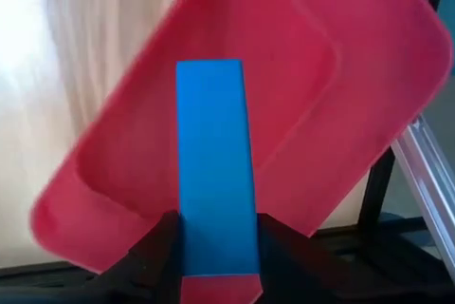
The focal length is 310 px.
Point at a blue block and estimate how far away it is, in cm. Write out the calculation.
Location: (215, 161)
Endpoints: (208, 59), (222, 274)
Apparent size = √((222 − 208)² + (274 − 59)²) = 215 px
True size ≈ 7.4 cm
Distance = focal length × true size / apparent size = 310 × 7.4 / 215 = 10.7 cm
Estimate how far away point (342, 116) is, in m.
0.19
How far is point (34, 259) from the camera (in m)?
0.20
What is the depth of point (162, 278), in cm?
6.6
